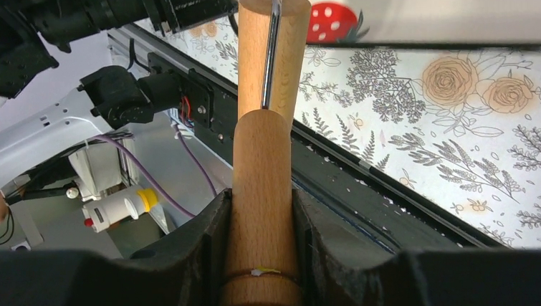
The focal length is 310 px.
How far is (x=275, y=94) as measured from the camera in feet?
0.613

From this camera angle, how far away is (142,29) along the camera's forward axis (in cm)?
58.8

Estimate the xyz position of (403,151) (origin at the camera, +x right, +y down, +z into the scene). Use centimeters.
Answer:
(12.7, -0.1, 29.9)

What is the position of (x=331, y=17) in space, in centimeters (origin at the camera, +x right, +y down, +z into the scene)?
(5.9, -13.1, 30.0)

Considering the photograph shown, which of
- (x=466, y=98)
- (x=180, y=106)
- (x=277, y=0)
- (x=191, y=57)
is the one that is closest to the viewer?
(x=277, y=0)

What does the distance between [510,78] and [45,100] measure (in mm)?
828

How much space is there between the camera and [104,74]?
45.6cm

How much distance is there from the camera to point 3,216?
1.951ft

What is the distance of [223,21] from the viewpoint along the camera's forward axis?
413 millimetres

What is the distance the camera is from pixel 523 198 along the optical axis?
24.2cm

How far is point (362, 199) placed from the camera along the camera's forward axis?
1.160 feet

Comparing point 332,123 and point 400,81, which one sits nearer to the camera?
point 400,81

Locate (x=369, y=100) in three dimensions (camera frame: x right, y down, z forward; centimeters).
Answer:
(9.7, -5.1, 30.5)

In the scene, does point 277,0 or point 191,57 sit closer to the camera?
point 277,0

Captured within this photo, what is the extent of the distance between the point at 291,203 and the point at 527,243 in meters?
0.239

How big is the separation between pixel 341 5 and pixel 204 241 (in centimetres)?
27.4

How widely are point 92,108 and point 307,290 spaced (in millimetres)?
443

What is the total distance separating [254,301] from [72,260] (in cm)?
6.6

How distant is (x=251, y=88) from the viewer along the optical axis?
0.595 feet

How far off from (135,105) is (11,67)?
18.1 centimetres

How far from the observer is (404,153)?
0.980ft

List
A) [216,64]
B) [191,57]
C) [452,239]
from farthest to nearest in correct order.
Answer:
[191,57]
[216,64]
[452,239]

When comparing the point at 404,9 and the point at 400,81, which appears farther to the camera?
the point at 400,81
